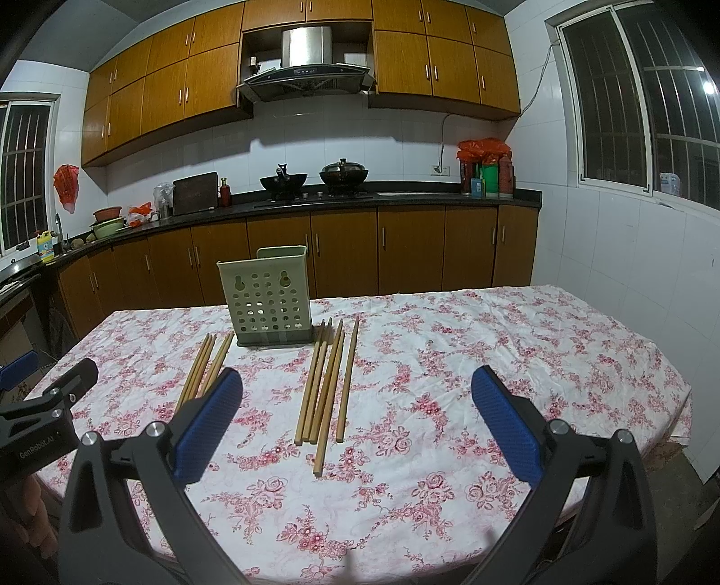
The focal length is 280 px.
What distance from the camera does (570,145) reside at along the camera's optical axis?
116.3 centimetres

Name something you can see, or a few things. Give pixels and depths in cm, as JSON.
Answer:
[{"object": "floral cloth", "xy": [450, 360], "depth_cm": 37.4}, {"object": "pale green perforated utensil holder", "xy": [267, 297], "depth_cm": 39.8}]

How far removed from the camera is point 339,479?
0.213m

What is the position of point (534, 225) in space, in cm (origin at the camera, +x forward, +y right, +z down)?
(163.9, 125.9, -48.4)

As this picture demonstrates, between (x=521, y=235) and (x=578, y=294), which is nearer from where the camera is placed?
(x=578, y=294)

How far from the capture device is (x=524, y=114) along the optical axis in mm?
1484

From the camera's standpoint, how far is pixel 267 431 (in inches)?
10.40

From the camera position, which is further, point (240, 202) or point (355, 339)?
point (240, 202)

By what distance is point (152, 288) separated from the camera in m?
1.551

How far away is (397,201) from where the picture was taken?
5.008ft

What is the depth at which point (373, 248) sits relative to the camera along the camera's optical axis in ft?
5.301

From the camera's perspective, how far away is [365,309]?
54.3 centimetres

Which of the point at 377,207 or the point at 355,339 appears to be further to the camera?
the point at 377,207

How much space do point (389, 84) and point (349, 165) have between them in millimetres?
640

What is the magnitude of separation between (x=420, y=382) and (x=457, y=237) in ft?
4.849

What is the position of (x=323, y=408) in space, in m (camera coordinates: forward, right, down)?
(0.298, -0.040, 0.133)

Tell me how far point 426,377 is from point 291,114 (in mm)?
2114

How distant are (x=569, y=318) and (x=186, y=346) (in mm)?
755
